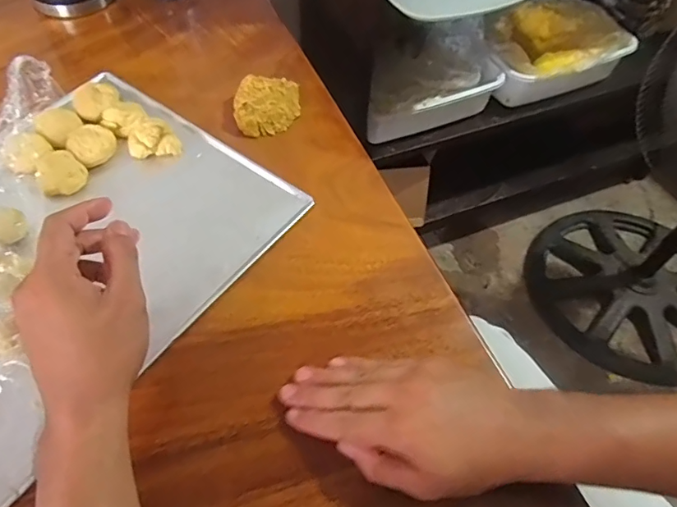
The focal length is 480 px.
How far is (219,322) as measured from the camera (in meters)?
0.410

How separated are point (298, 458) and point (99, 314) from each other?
17.5 centimetres

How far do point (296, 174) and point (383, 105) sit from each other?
19.02 inches

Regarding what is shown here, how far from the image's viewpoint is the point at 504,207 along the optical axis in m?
1.473

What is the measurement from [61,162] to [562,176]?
1.369m

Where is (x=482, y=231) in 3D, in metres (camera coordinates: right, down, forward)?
(0.414, -0.064, 1.431)

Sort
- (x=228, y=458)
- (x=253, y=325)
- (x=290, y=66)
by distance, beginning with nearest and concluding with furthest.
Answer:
(x=228, y=458) → (x=253, y=325) → (x=290, y=66)

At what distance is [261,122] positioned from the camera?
20.70 inches

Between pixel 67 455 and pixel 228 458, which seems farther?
pixel 228 458

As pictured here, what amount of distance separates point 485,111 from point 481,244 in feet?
1.546

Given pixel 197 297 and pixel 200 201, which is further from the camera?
pixel 200 201

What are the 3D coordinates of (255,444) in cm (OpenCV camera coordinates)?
(-6.3, 14.2, 35.9)

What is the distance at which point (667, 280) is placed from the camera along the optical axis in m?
1.285

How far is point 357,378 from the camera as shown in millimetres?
363

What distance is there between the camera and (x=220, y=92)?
570 mm

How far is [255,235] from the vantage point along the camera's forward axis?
467 millimetres

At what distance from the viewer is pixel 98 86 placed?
1.749 ft

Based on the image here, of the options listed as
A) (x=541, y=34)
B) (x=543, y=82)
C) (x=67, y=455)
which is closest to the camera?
(x=67, y=455)

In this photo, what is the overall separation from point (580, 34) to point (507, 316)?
0.673 metres

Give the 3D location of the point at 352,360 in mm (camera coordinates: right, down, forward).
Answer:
(10, 85, 386)

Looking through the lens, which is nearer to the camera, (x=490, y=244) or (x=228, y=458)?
(x=228, y=458)

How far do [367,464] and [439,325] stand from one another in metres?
0.135

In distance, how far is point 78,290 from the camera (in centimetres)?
29.1
